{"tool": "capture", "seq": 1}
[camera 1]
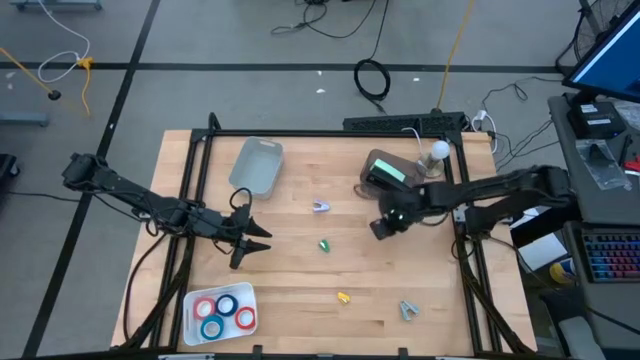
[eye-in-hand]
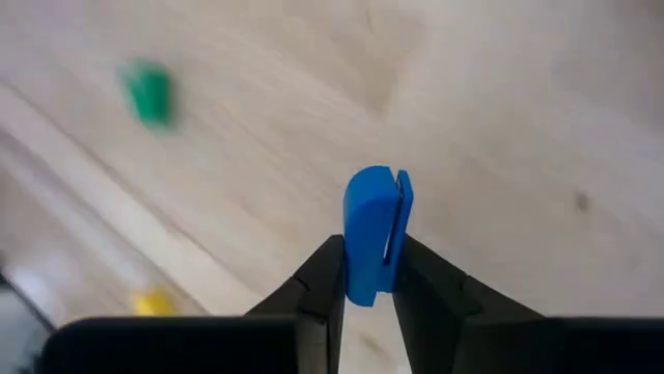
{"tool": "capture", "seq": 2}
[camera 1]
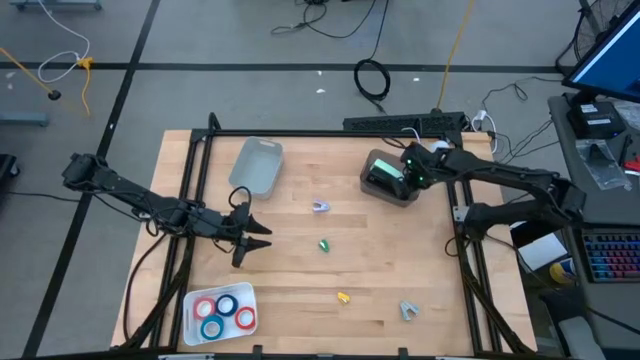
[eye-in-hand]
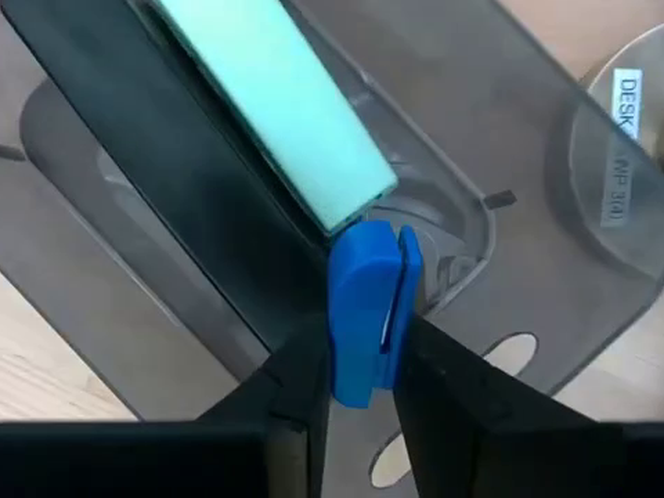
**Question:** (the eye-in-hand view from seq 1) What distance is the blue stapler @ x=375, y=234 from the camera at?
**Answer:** 9.1 cm

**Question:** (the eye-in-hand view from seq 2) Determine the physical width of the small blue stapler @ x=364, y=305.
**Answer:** 1.7 cm

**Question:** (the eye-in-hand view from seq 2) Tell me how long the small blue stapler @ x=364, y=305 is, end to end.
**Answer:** 3.6 cm

